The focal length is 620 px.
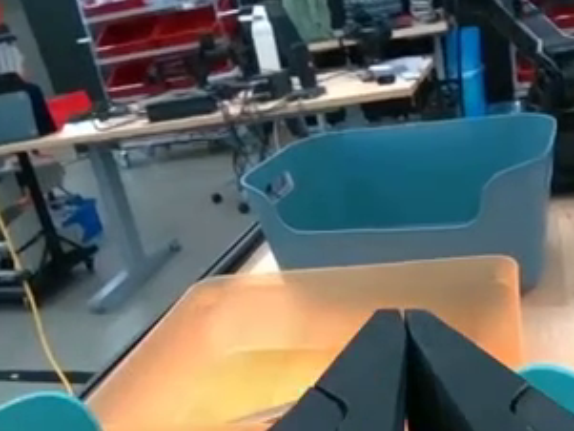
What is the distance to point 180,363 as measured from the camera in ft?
1.56

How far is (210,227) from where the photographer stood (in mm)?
3615

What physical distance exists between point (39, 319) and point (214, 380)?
8.425ft

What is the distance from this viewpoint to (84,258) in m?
3.38

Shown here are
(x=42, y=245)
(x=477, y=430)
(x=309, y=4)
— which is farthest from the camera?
(x=309, y=4)

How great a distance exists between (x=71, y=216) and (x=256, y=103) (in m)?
1.55

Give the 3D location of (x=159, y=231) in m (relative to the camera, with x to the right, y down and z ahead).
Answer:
(-0.750, 0.100, 3.772)

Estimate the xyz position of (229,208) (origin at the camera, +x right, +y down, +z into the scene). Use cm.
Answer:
(-34.3, -3.9, 388.9)

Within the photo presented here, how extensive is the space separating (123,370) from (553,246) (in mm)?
409

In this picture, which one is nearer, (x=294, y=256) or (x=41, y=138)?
(x=294, y=256)

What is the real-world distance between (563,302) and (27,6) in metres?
5.47

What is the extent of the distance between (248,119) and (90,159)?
1149 millimetres

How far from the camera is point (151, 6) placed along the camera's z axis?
4811mm

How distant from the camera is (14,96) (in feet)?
8.63

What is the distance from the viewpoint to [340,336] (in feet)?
1.62

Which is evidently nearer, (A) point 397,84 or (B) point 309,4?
(A) point 397,84

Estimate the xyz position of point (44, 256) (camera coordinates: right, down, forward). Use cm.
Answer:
(-118.7, 20.6, 317.2)

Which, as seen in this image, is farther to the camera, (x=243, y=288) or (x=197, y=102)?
(x=197, y=102)

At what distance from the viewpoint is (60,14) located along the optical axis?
16.731 feet

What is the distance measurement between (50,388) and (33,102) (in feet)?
3.81

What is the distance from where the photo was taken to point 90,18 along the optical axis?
4.96m

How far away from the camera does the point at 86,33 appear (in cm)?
498.9

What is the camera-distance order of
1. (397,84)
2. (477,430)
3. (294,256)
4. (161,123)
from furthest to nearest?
(161,123) > (397,84) > (294,256) > (477,430)
